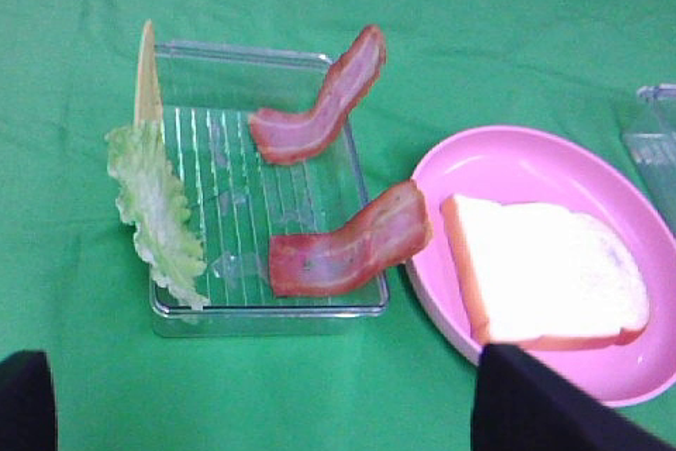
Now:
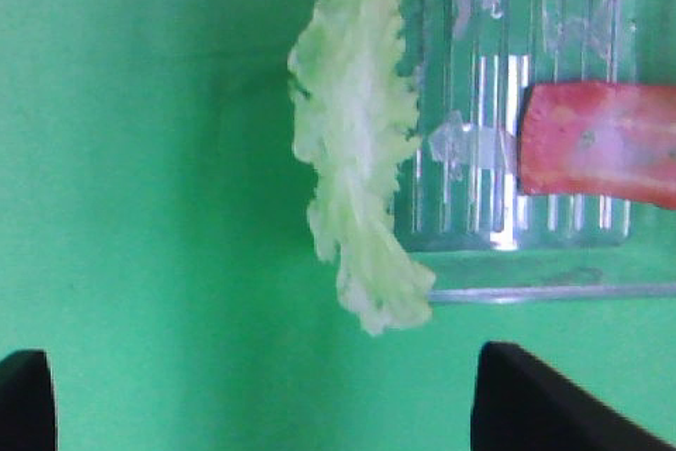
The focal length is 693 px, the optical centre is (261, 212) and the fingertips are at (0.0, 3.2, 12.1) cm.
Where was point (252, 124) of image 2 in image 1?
[101, 257]
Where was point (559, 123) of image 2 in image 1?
[288, 255]
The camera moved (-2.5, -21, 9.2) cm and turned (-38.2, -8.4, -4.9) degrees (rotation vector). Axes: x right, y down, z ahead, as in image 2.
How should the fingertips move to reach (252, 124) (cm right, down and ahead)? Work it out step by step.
Match in image 1: (101, 257)
Lens distortion: small
Corrected for the turn = (101, 257) rotated by (38.2, 8.4, 4.9) degrees = (206, -272)
Disparity in y = -272 - 124 = -396 px
Pixels from centre = -272 - 212 = -484 px
Depth = (focal length * move down - pixels from centre * move ahead) / disparity = (693 * (-21) - (-484) * 9.2) / (-396) = (-14553 - (-4452.8)) / (-396) = -10100.2 / (-396) = 25.5 cm
Right of the camera = (x - centre x) * depth / focal length = (252 - 261) * 25.5 / 693 = -0.3 cm
Down from the camera = (y - centre y) * depth / focal length = (124 - 212) * 25.5 / 693 = -3.2 cm
From the fingertips = (right, down, depth) - fingertips = (-0.3, -3.2, 25.5) - (0.0, 3.2, 12.1) = (-0.3, -6.4, 13.4) cm
Between the fingers? no
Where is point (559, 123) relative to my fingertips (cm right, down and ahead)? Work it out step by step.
Match in image 1: (288, 255)
Lens distortion: small
Corrected for the turn = (288, 255) rotated by (38.2, 8.4, 4.9) degrees = (431, -263)
Disparity in y = -263 - 123 = -386 px
Pixels from centre = -263 - 212 = -475 px
Depth = (focal length * move down - pixels from centre * move ahead) / disparity = (693 * (-21) - (-475) * 9.2) / (-386) = (-14553 - (-4370)) / (-386) = -10183 / (-386) = 26.4 cm
Right of the camera ~ 11.2 cm
Down from the camera ~ -3.4 cm
From the fingertips = (right, down, depth) - fingertips = (11.2, -3.4, 26.4) - (0.0, 3.2, 12.1) = (11.2, -6.6, 14.3) cm
Between the fingers? no
